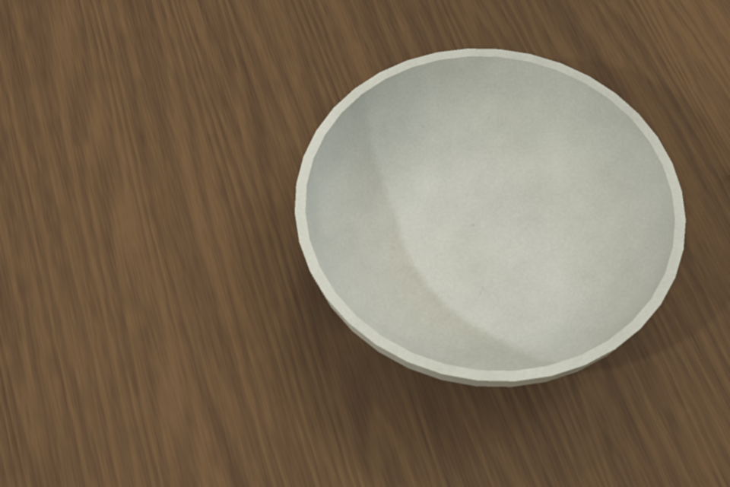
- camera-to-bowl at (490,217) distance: 387 mm
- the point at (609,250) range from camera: 375 mm
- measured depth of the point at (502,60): 382 mm
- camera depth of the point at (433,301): 372 mm
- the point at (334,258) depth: 365 mm
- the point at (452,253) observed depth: 381 mm
